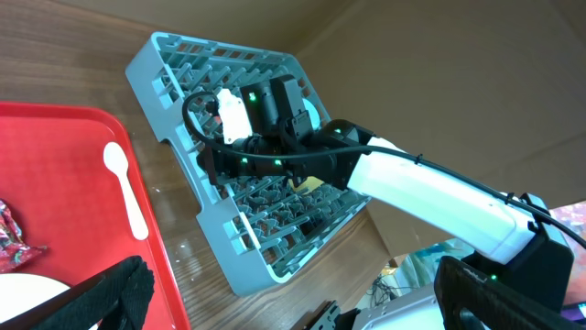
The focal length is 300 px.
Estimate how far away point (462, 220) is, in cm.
30.6
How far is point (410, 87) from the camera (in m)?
0.89
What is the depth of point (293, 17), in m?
0.89
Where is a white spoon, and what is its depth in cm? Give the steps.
Location: (114, 157)
Opposite edges: (108, 143), (146, 237)
Span in the image = sqrt((146 - 108)^2 + (237 - 143)^2) = 101 px
Real span: about 15.6 cm
Depth = focal length * real span / span in the image = 300 * 15.6 / 101 = 46.3 cm
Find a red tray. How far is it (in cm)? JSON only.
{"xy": [59, 187], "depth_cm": 39.7}
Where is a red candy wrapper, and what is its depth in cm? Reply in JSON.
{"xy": [16, 252], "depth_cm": 32.3}
